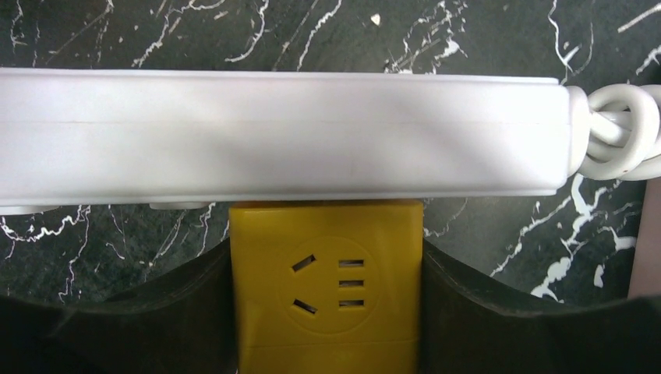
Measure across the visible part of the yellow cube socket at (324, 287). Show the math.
Physical span ≈ 5.6 cm
Endpoints: (234, 287), (419, 287)
Span in pixels = 419 - 234 = 185 px
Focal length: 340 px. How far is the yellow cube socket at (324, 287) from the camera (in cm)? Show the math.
Depth = focal length × physical span / span in pixels = 340 × 5.6 / 185 = 10.3 cm
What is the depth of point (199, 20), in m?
0.164
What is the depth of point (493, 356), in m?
0.063
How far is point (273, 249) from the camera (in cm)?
10.0
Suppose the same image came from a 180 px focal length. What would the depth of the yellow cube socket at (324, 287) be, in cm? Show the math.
Depth = focal length × physical span / span in pixels = 180 × 5.6 / 185 = 5.4 cm
